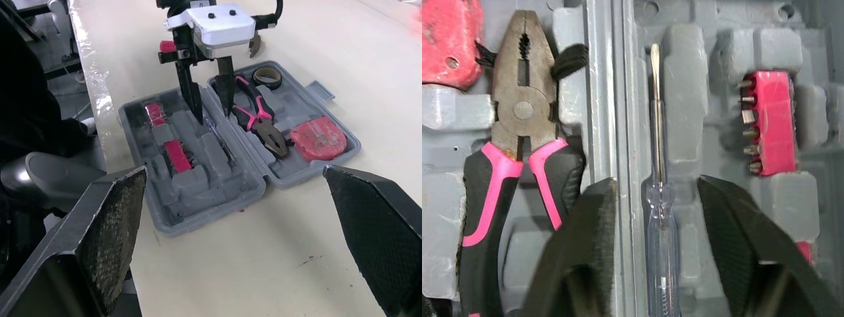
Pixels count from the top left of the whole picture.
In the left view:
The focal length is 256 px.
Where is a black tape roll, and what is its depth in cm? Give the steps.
Location: (267, 73)
Endpoints: (254, 72), (280, 82)
Span in the image = √((280 - 254)² + (82 - 72)²) = 28 px
Actual span ≈ 4.2 cm
Distance from the camera = focal length · actual span / span in the image = 256 · 4.2 / 28 = 38.4 cm
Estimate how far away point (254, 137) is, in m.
0.303
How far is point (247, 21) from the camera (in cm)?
20.5
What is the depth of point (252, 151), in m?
0.288
